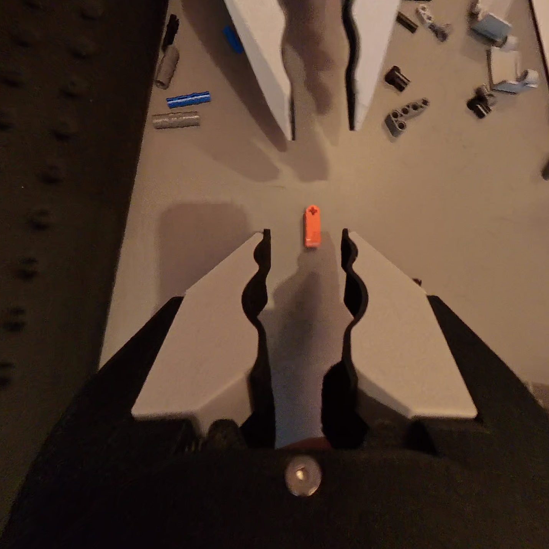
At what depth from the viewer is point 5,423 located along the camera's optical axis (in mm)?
138

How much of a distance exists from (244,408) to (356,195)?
5.88 inches

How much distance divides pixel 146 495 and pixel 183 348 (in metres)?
0.033

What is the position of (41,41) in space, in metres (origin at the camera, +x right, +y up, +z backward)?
(-0.110, 0.112, -0.156)

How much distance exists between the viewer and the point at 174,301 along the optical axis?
9.5 cm

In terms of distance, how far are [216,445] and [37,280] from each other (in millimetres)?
128

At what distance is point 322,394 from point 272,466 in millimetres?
125

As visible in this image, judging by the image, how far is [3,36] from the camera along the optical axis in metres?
0.155

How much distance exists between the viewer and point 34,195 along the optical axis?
0.149 m

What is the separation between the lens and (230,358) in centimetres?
7.6

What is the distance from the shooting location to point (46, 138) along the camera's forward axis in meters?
0.152

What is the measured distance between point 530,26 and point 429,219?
0.626 feet

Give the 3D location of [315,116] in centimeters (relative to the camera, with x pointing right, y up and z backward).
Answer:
(2.7, 10.1, -18.9)

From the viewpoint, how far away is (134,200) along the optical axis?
17.3 cm

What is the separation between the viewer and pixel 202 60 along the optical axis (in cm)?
18.6

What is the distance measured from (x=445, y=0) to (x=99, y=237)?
0.286 meters

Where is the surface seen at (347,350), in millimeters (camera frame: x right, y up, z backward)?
(19, -19, -77)

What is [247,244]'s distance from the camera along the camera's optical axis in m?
0.119
